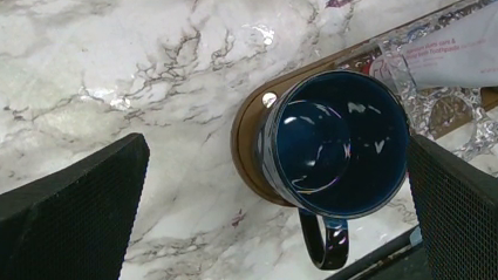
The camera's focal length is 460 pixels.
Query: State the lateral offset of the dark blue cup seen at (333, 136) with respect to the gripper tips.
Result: right by 3.4 cm
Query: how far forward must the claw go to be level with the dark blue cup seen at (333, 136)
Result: 11.3 cm
